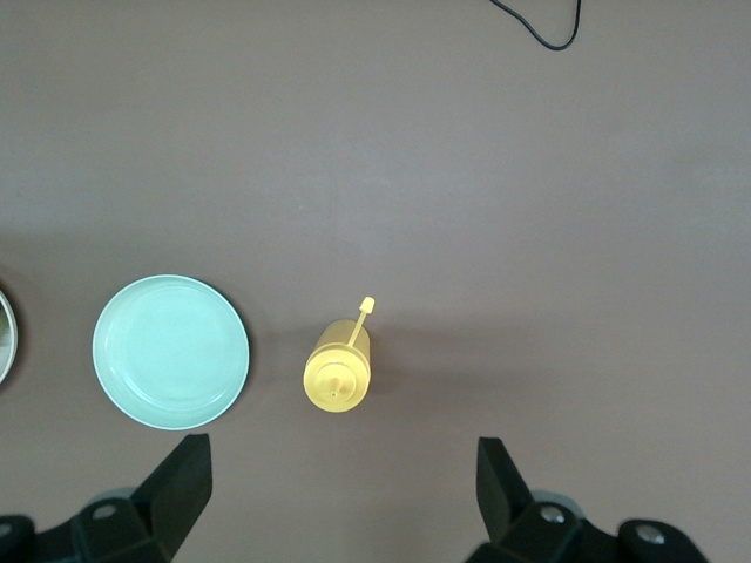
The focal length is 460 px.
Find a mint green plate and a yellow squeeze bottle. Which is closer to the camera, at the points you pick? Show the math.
Mint green plate: at (170, 348), depth ≈ 58.2 cm
Yellow squeeze bottle: at (337, 368), depth ≈ 41.5 cm
Comparison: 41.5 < 58.2
Closer to the camera: yellow squeeze bottle
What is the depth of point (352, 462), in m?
0.601
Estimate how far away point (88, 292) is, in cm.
58.6
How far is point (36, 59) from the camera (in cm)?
56.2
